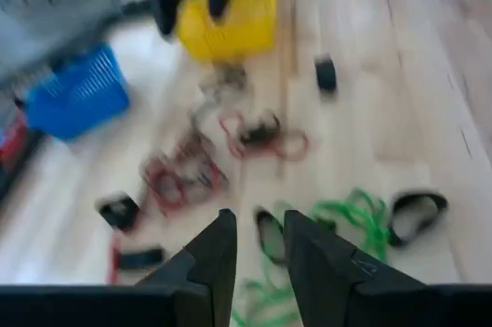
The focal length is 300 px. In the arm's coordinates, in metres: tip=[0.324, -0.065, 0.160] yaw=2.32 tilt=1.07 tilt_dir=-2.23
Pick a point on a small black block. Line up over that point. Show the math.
Small black block: at (325, 71)
Going straight down, the gripper lands at: (306, 325)
Gap right in the image: about 0.064 m
Gap up in the image: about 0.258 m
Image right, in the arm's axes = (cos(yaw), sin(yaw)) = (cos(2.32), sin(2.32)) = (-0.681, 0.732)
Image up, in the arm's axes = (-sin(yaw), cos(yaw)) = (-0.732, -0.681)
Move = gap right * image right + gap up * image up = 0.064 * (-0.681, 0.732) + 0.258 * (-0.732, -0.681) = (-0.232, -0.129) m
Target = tip + move = (0.324, -0.065) + (-0.232, -0.129) = (0.092, -0.194) m
Length of the move = sqrt((-0.232)^2 + (-0.129)^2) = 0.265 m
Lined up before the move (within 0.02 m)? 0.265 >= 0.02, so no
